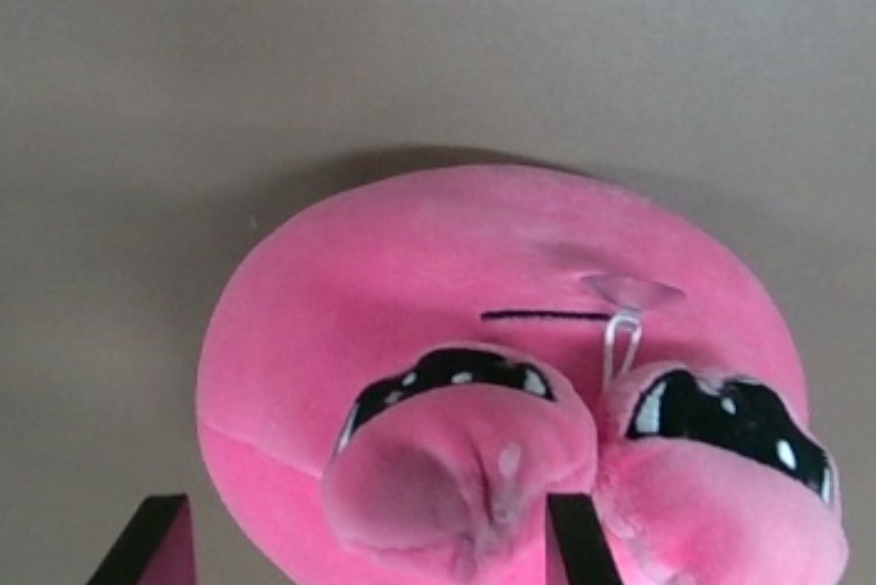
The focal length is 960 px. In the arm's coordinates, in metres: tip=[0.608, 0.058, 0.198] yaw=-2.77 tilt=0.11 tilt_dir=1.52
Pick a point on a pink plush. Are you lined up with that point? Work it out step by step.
Pink plush: pixel (410, 376)
Where the gripper would land: (377, 478)
Gap right in the picture ≈ 0.006 m
Gap up in the picture ≈ 0.012 m
Picture right, in the arm's axes = (cos(yaw), sin(yaw)) = (cos(-2.77), sin(-2.77)) = (-0.932, -0.363)
Picture up, in the arm's axes = (-sin(yaw), cos(yaw)) = (0.363, -0.932)
Move = gap right × picture right + gap up × picture up = 0.006 × (-0.932, -0.363) + 0.012 × (0.363, -0.932) = (-0.001, -0.013) m
Target = tip + move = (0.608, 0.058) + (-0.001, -0.013) = (0.607, 0.045) m
Distance to move = √((-0.001)² + (-0.013)²) = 0.013 m
Lined up (within 0.02 m)? 0.013 < 0.02, so yes
